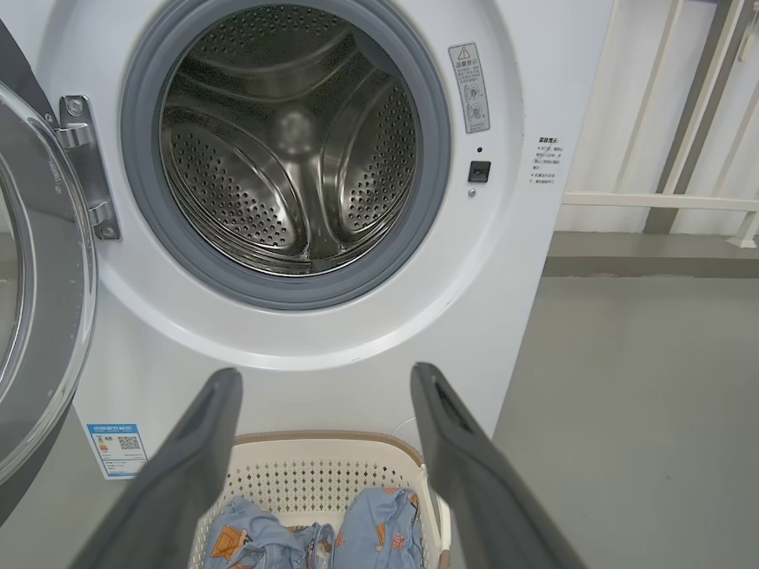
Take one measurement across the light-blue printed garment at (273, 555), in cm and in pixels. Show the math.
True span ≈ 13.9 cm
Opposite edges: (206, 551), (329, 560)
Apparent span = √((329 - 206)² + (560 - 551)²) = 123 px
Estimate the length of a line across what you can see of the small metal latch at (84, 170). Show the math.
True span ≈ 13.2 cm
Opposite edges: (66, 95), (101, 238)
Apparent span = √((101 - 66)² + (238 - 95)²) = 147 px
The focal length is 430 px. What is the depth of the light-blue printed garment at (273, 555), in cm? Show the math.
Depth = focal length · true span / apparent span = 430 · 13.9 / 123 = 48.6 cm
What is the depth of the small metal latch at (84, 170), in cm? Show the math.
Depth = focal length · true span / apparent span = 430 · 13.2 / 147 = 38.6 cm
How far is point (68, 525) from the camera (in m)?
0.554
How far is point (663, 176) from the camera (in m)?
1.369
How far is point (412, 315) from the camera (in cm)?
51.5
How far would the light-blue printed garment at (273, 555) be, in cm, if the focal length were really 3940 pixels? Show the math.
Depth = focal length · true span / apparent span = 3940 · 13.9 / 123 = 445.3 cm
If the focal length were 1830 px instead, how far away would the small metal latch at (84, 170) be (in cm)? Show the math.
Depth = focal length · true span / apparent span = 1830 · 13.2 / 147 = 164.3 cm
